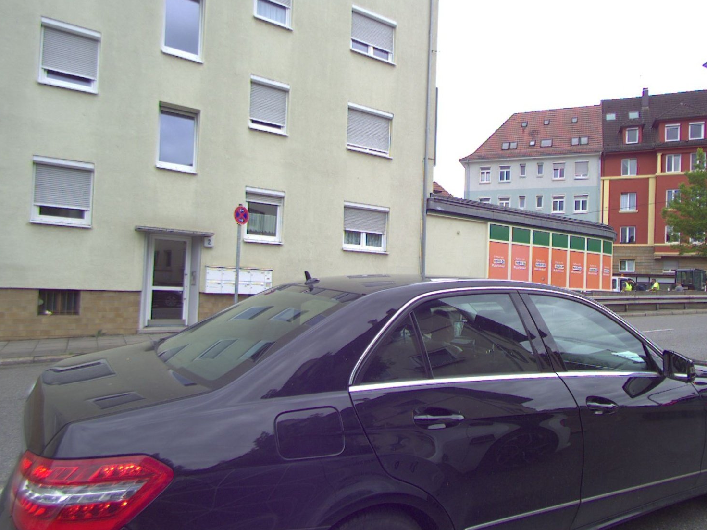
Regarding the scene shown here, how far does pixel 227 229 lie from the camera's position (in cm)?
1250

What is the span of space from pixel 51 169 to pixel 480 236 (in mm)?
12843

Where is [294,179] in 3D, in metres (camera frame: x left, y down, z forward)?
(1.63, -2.28, 13.41)

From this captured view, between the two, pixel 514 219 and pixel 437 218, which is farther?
pixel 514 219

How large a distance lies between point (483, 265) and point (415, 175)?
4201 mm

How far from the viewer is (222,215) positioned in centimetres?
1245

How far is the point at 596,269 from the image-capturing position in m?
20.4

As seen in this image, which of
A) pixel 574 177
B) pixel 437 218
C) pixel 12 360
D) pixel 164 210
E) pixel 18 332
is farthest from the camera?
pixel 574 177

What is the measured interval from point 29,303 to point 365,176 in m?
8.97

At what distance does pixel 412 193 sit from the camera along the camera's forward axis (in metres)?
15.4

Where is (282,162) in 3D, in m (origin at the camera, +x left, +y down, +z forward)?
(1.93, -2.72, 13.25)

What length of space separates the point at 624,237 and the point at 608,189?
492 centimetres

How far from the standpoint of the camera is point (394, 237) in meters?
15.1

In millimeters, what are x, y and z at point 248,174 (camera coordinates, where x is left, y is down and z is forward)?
(2768, -2305, 12791)

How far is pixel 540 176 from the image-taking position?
4947cm

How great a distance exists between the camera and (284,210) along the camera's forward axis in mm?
13262

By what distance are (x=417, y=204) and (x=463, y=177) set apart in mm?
39578

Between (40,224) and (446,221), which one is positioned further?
(446,221)

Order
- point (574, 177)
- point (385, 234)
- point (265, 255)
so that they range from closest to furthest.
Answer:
point (265, 255) < point (385, 234) < point (574, 177)

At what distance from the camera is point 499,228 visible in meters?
17.3

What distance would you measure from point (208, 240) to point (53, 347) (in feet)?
13.5

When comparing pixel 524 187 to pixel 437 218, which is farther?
pixel 524 187

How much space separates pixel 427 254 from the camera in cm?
1582
